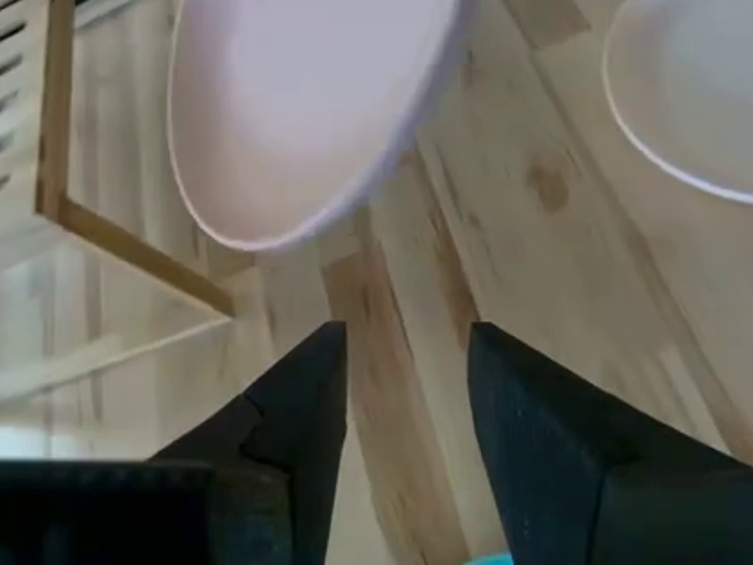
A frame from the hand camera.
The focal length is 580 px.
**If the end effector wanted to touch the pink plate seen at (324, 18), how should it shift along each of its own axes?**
Left 2.6 centimeters, then up 6.3 centimeters, then forward 15.4 centimeters

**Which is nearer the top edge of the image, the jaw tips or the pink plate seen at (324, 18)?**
The pink plate seen at (324, 18)

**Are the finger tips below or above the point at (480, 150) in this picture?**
Below

